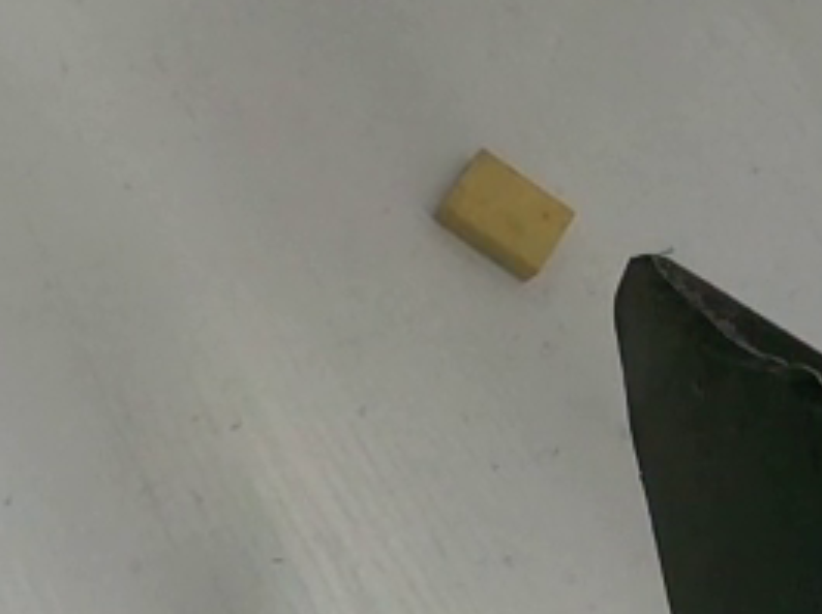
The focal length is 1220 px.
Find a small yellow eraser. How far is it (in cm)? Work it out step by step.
Location: (504, 215)
Opposite edges: (455, 181), (554, 250)
Span in pixels = √((554 − 455)² + (250 − 181)²) = 121 px
True span ≈ 3.3 cm
Distance from the camera = focal length × true span / span in pixels = 1220 × 3.3 / 121 = 33.3 cm
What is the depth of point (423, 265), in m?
0.337
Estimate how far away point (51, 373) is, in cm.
30.9
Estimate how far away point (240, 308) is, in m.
0.324
